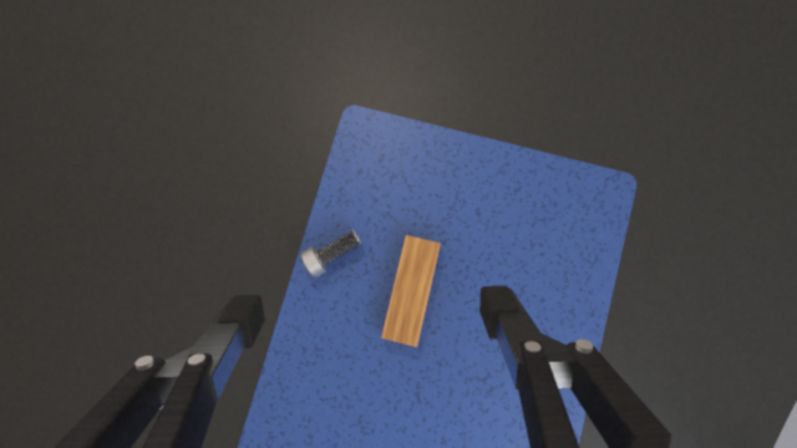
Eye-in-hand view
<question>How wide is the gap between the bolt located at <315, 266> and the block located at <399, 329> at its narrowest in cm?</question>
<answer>4</answer>
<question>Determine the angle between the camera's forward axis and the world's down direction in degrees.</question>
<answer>9</answer>
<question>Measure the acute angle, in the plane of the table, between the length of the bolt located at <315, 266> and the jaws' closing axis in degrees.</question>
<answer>28</answer>
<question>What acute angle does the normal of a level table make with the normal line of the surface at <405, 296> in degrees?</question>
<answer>0</answer>
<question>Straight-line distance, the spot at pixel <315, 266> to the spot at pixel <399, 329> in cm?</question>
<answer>11</answer>
